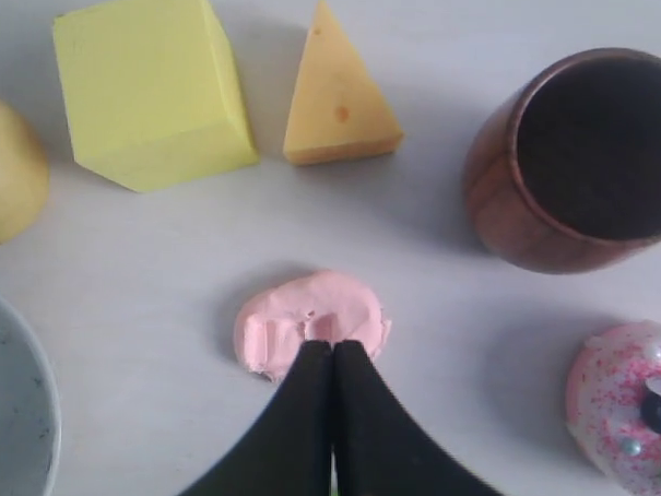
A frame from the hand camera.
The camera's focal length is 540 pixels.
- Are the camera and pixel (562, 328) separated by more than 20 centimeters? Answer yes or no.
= yes
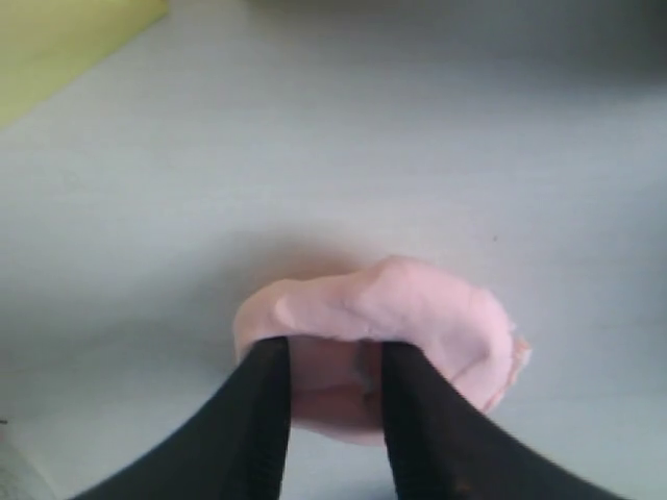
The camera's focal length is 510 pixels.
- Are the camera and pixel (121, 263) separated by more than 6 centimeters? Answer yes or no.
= yes
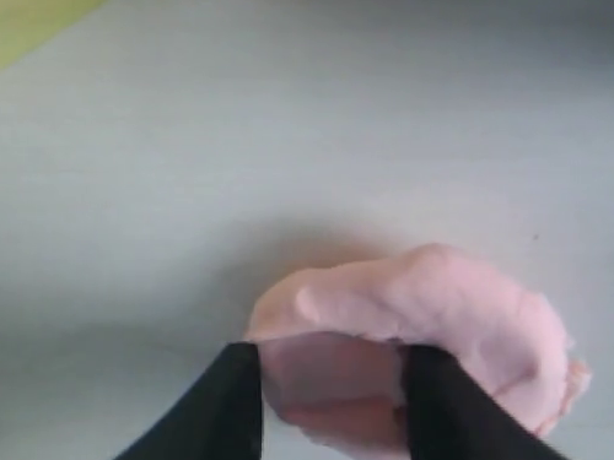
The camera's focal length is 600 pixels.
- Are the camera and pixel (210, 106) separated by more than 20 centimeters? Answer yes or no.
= no
